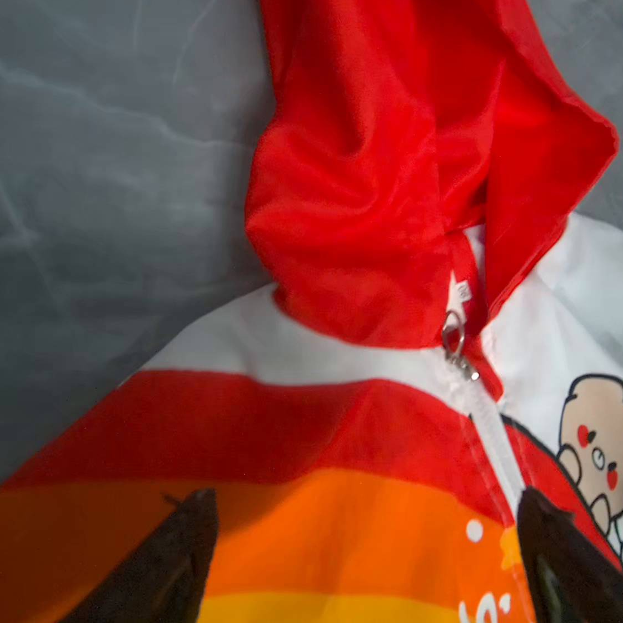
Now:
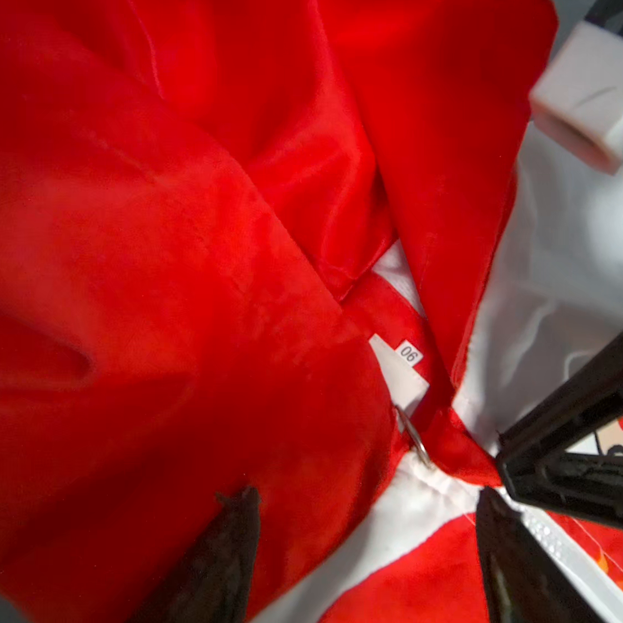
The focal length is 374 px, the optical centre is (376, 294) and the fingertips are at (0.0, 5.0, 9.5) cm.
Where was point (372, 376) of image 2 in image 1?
[445, 281]
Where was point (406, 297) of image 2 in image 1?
[475, 256]
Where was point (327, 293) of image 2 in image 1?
[440, 221]
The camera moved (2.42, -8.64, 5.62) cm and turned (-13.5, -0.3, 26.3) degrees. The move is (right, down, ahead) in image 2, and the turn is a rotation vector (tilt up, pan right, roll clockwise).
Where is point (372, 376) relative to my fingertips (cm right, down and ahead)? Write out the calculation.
In image 1: (445, 281)
Lens distortion: small
With the camera's turn undone = (445, 281) rotated by (13.5, 0.3, -26.3) degrees = (416, 162)
Shift in y = 162 - 376 = -214 px
Pixels from centre = 162 - 294 = -132 px
Depth = (focal length * move down - pixels from centre * move ahead) / shift = (374 * (-8.64) - (-132) * 5.62) / (-214) = (-3231.36 - (-741.84)) / (-214) = -2489.52 / (-214) = 11.6 cm
Right of the camera = (x - centre x) * depth / focal length = (372 - 376) * 11.6 / 374 = -0.1 cm
Down from the camera = (y - centre y) * depth / focal length = (376 - 294) * 11.6 / 374 = 2.5 cm
Offset = (right, down, depth) - fingertips = (-0.1, 2.5, 11.6) - (0.0, 5.0, 9.5) = (-0.1, -2.5, 2.1) cm
Is that point where the fingertips would close? no
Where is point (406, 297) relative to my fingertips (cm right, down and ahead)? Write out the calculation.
In image 1: (475, 256)
Lens distortion: small
With the camera's turn undone = (475, 256) rotated by (13.5, 0.3, -26.3) degrees = (434, 122)
Shift in y = 122 - 297 = -175 px
Pixels from centre = 122 - 294 = -172 px
Depth = (focal length * move down - pixels from centre * move ahead) / shift = (374 * (-8.64) - (-172) * 5.62) / (-175) = (-3231.36 - (-966.64)) / (-175) = -2264.72 / (-175) = 12.9 cm
Right of the camera = (x - centre x) * depth / focal length = (406 - 376) * 12.9 / 374 = 1.0 cm
Down from the camera = (y - centre y) * depth / focal length = (297 - 294) * 12.9 / 374 = 0.1 cm
Offset = (right, down, depth) - fingertips = (1.0, 0.1, 12.9) - (0.0, 5.0, 9.5) = (1.0, -4.9, 3.4) cm
Is that point where the fingertips would close? no
